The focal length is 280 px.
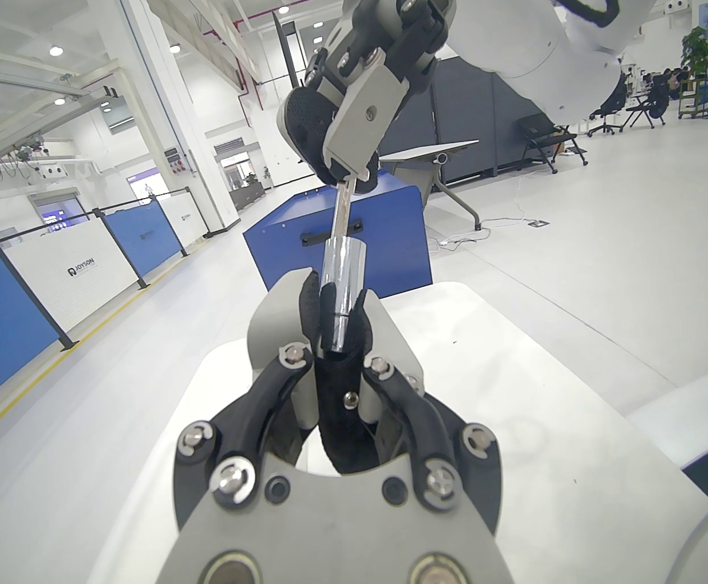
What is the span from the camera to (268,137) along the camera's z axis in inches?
262.62

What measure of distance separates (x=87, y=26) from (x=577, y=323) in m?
6.636

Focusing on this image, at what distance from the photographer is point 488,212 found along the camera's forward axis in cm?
284.8

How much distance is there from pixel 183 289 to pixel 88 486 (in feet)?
8.131

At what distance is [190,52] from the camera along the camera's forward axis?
4.763 m

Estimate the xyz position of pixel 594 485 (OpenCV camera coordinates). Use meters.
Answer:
(0.215, 0.172, 0.230)

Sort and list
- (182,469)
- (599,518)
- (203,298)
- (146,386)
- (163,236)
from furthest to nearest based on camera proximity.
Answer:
(163,236)
(203,298)
(146,386)
(599,518)
(182,469)

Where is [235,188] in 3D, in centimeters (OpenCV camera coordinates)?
(-304.4, -267.3, 687.9)

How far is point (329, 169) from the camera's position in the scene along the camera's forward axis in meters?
0.127

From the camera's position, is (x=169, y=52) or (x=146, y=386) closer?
(x=146, y=386)

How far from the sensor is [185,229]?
5086mm

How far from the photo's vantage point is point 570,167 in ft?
11.584

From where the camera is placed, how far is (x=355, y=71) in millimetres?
123

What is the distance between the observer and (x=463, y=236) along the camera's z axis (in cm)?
249.3

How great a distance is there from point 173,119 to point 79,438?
5030mm

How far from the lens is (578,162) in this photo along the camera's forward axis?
11.884 feet

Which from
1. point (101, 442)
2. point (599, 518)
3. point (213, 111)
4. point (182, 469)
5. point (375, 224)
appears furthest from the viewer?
point (213, 111)

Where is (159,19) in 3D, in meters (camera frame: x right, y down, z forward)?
(-2.957, -4.185, 3.706)

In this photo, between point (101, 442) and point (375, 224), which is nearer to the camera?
point (375, 224)

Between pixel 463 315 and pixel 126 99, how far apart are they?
607.0 cm

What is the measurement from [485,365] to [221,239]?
594.9 centimetres

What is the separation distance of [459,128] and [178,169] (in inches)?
194.15
